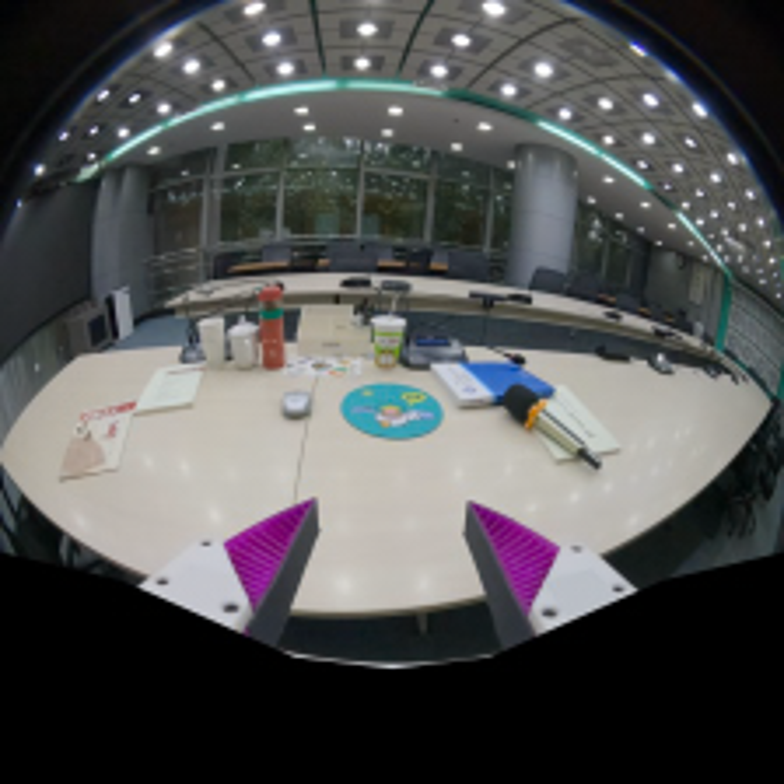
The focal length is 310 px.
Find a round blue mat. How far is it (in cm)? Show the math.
Position in the image: (393, 411)
Edge pixels: (341, 411), (442, 411)
Span in the image = 442 - 341 = 101 px
Physical span: about 22.0 cm
Distance = focal length * physical span / span in the image = 310 * 22.0 / 101 = 67.5 cm
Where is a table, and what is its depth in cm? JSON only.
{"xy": [211, 474], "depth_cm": 43.2}
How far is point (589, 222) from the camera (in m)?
5.15
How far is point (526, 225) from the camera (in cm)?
364.8
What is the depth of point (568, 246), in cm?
355.5
